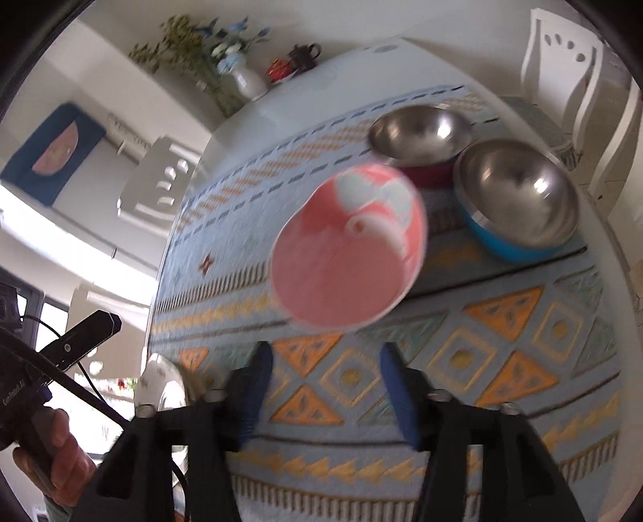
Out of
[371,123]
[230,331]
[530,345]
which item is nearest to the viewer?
[530,345]

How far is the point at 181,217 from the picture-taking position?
1.760ft

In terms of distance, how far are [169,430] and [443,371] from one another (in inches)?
7.72

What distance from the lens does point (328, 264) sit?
0.26 meters

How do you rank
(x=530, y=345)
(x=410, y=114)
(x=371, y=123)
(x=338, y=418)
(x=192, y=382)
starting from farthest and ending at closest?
(x=371, y=123)
(x=192, y=382)
(x=410, y=114)
(x=338, y=418)
(x=530, y=345)

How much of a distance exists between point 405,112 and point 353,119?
0.18 metres

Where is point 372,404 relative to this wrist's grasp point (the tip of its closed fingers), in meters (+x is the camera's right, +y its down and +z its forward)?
(0.042, 0.069, 0.070)

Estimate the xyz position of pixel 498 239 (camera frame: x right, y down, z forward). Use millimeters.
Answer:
(125, -33, 144)

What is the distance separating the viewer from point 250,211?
387mm

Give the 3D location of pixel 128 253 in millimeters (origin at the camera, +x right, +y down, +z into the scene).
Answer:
(-920, -149, 891)

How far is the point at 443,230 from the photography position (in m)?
0.23

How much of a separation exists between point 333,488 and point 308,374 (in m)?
0.12

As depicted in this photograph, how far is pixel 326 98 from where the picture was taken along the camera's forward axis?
1.489 ft

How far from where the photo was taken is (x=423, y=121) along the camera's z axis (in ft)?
0.73

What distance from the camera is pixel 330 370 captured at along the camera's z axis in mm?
229

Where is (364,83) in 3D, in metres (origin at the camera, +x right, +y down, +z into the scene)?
(0.091, -0.463, 0.423)

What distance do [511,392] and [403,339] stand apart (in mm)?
112

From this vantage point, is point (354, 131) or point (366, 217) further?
point (354, 131)

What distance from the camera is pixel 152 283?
1.02 m

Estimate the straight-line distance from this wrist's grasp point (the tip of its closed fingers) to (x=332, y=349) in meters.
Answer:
0.11

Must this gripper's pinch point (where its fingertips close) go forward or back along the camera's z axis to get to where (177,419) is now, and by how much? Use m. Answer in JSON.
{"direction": "back", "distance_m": 0.062}

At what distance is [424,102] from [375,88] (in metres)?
0.14

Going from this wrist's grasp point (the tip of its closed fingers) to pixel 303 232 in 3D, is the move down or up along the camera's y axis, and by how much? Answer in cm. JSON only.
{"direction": "up", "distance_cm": 8.9}

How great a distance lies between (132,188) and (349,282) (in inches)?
27.44

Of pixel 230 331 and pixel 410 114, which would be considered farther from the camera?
pixel 230 331

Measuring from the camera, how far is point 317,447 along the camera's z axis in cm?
20.3

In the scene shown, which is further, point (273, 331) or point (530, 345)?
point (273, 331)
